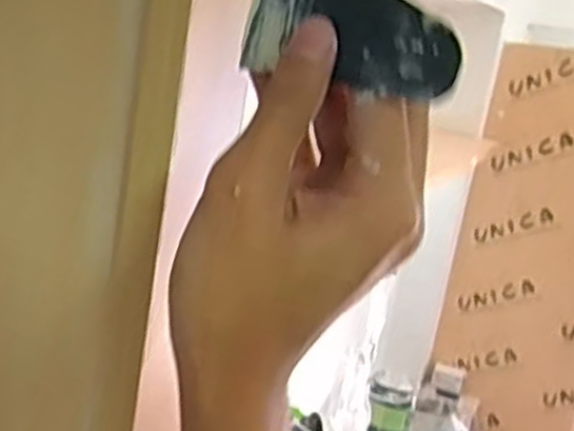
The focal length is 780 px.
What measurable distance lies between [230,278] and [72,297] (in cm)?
16.1

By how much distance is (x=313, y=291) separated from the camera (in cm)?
25.9

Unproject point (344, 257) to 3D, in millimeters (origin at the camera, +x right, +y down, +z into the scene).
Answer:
(18, 14, 257)

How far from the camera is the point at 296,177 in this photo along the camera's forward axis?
0.299 meters

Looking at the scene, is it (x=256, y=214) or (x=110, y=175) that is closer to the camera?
(x=256, y=214)

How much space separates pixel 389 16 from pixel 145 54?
12.6cm

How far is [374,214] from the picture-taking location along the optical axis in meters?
0.253

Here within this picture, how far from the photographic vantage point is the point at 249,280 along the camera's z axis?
249 mm

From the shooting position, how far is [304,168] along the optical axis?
301 mm

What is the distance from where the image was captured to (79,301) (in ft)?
1.245

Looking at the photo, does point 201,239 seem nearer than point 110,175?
Yes

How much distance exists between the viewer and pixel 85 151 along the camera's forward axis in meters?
0.367

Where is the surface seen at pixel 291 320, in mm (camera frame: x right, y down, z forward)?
(1, 35, 260)

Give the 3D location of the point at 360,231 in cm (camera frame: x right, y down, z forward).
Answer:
(2.3, 0.5, 25.4)

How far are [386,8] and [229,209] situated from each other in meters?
0.079

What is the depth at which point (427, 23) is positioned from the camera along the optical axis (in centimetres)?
23.9

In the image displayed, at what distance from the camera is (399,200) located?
254 millimetres

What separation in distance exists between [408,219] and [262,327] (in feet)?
0.188

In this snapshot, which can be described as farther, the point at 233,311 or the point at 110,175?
the point at 110,175

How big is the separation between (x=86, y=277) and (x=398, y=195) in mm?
184

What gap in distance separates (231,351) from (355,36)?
111 mm
